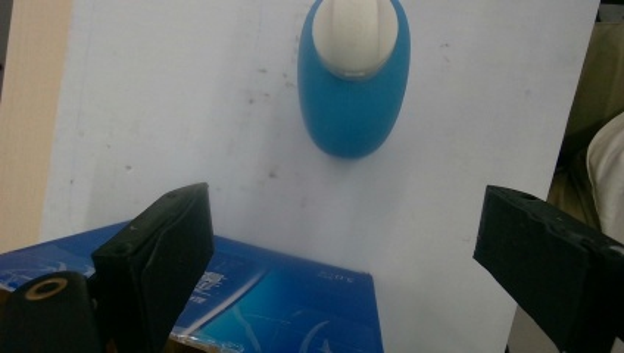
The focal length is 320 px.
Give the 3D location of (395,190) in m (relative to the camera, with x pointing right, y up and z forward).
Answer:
(0.079, -0.013, 0.307)

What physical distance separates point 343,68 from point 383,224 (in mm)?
213

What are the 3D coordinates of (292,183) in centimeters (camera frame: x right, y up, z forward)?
(-2.0, -0.6, 31.7)

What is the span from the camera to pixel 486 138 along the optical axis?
297 mm

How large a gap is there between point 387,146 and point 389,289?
0.457 feet

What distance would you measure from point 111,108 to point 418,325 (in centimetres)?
38.5

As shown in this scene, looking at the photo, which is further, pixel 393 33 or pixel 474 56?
pixel 474 56

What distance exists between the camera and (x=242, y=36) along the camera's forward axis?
315mm

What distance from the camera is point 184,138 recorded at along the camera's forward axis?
0.33 meters

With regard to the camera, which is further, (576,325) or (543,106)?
(543,106)

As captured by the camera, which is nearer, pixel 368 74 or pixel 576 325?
pixel 576 325

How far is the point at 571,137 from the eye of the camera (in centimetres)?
42.8

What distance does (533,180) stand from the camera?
29.4 cm

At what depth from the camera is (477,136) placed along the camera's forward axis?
11.70 inches

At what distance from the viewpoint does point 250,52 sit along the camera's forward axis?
315mm

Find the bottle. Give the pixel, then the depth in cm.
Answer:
(352, 88), 13.3 cm

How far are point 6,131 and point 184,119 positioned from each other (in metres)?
0.22

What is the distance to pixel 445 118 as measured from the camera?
29.9 centimetres
